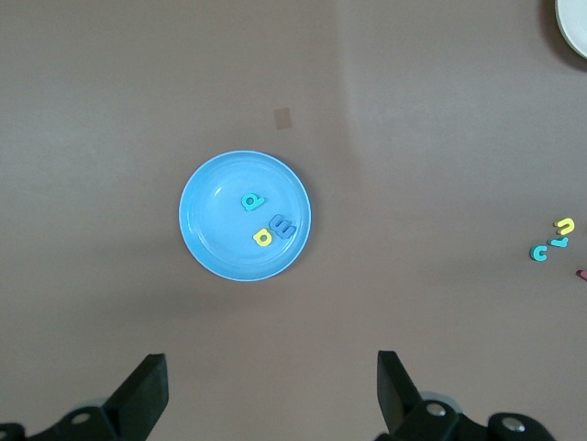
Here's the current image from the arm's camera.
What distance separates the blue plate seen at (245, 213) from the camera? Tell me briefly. The range from the camera to the blue plate seen at (245, 213) is 0.555 m.
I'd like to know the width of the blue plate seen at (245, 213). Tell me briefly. Measured across, the blue plate seen at (245, 213) comes to 0.198 m.
